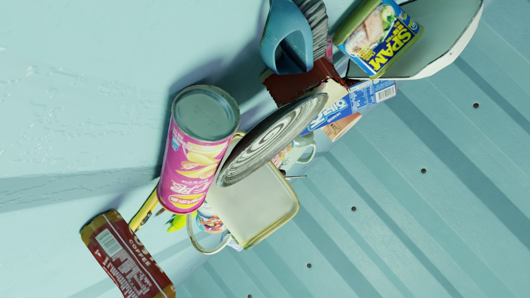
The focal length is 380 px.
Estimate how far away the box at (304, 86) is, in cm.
56.0
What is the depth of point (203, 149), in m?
0.43
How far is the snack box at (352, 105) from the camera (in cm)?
69.7
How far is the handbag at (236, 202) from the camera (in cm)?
60.5
